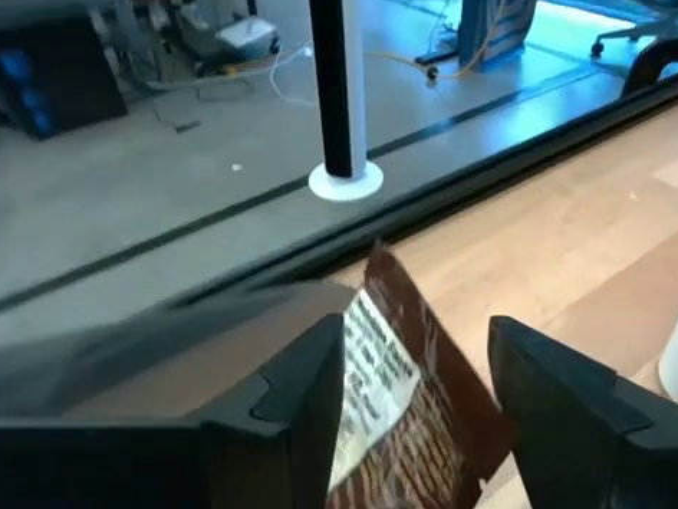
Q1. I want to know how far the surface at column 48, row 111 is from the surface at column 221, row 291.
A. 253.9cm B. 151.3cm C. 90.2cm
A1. A.

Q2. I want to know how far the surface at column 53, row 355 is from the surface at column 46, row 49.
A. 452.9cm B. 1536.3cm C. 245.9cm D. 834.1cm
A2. C.

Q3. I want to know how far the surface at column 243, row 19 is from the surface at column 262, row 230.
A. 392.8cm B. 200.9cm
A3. B.

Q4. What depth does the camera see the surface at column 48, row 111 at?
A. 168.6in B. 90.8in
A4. B.

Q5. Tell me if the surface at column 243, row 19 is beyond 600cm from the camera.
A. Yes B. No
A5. B.

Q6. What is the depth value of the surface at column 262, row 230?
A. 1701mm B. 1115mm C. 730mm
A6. A.

